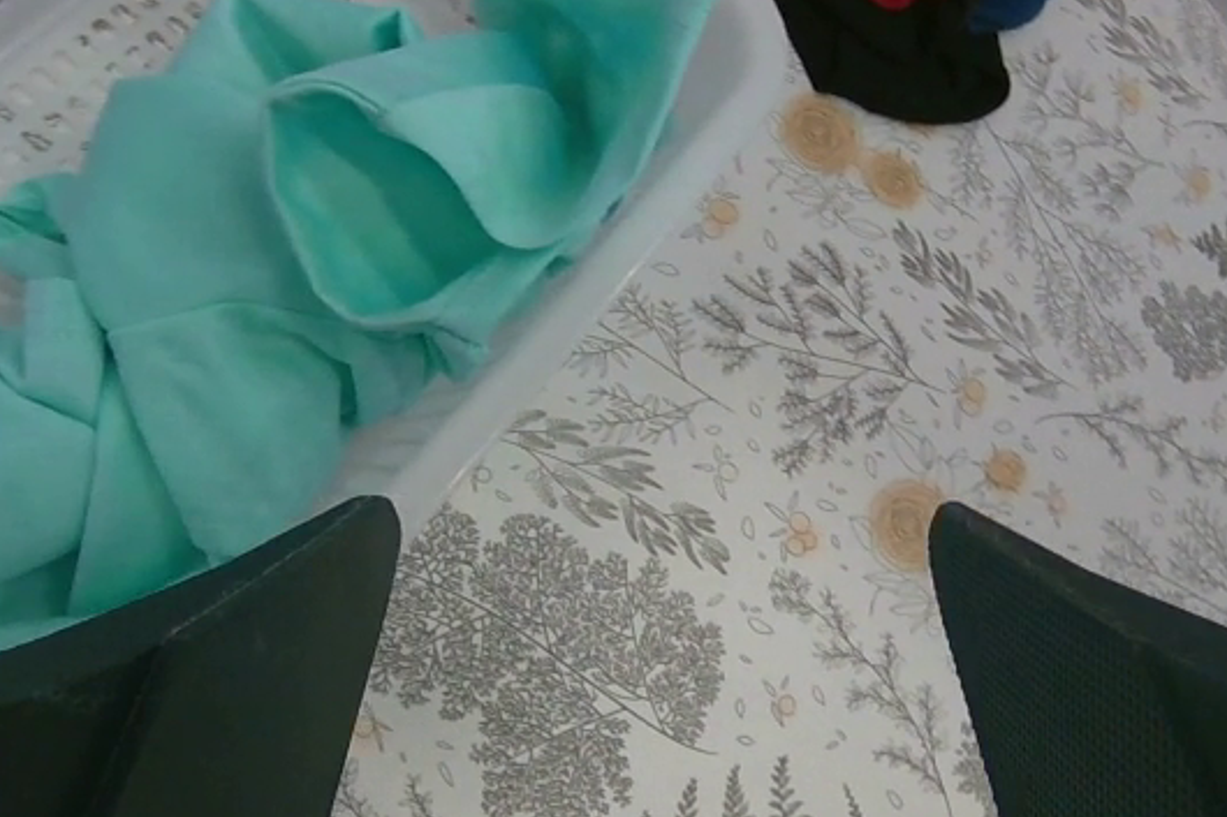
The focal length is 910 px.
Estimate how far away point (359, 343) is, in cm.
26.8
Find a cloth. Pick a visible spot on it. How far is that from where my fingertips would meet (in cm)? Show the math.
Where the fingertips would meet: at (656, 523), depth ~ 14.9 cm
Cloth: at (304, 218), depth ~ 23.8 cm
Forward = object depth - fingertip depth = 23.8 - 14.9 = 8.9 cm
Right of the fingertips ~ -9.3 cm
Down from the fingertips ~ -6.9 cm
Total distance = sqrt(forward**2 + right**2 + down**2) = sqrt(8.9**2 + (-9.3)**2 + (-6.9)**2) = 14.6 cm
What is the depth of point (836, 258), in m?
0.403
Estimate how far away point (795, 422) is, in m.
0.381
